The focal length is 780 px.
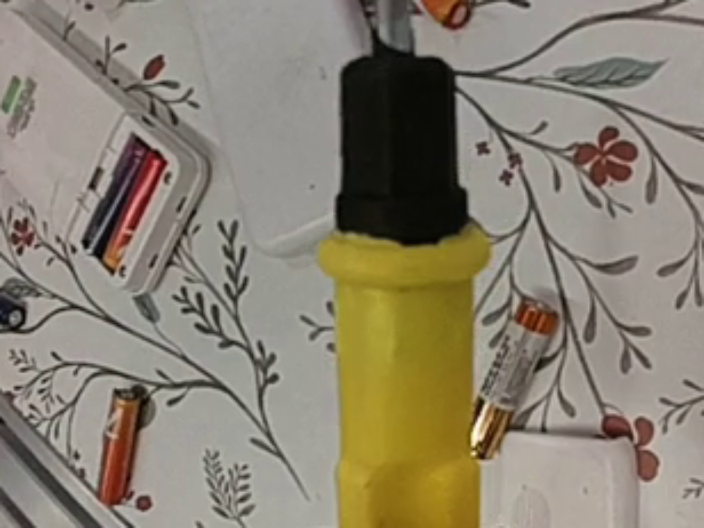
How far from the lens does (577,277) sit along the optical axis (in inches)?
7.53

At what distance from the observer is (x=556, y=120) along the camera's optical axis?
19.4 centimetres

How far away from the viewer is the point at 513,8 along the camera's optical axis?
20.1cm

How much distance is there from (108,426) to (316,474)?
0.090 m

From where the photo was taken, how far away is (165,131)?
0.823ft

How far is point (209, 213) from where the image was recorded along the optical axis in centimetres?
25.3

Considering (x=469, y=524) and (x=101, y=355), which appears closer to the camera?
(x=469, y=524)

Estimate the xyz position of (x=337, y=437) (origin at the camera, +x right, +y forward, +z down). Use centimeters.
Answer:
(-0.5, 22.7, 5.1)

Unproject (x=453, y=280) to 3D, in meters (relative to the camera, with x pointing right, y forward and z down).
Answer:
(0.010, 0.079, 0.002)

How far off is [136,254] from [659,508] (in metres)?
0.175

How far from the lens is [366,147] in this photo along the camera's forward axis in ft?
0.261

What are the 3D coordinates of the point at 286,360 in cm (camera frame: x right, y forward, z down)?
(-2.0, 23.6, 2.9)

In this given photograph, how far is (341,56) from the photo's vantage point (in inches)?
8.14

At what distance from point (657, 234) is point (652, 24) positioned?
54 mm

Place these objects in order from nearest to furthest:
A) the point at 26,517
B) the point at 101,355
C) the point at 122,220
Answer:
the point at 122,220 → the point at 101,355 → the point at 26,517

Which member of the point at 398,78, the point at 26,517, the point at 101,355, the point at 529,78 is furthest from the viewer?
the point at 26,517

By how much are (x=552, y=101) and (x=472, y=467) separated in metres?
0.133

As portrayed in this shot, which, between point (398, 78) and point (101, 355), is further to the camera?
point (101, 355)

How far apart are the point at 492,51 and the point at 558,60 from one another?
0.76 inches

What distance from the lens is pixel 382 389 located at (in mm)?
82

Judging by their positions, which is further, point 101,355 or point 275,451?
point 101,355

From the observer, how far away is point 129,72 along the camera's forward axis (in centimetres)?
27.5

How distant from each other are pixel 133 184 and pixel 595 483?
0.168 m
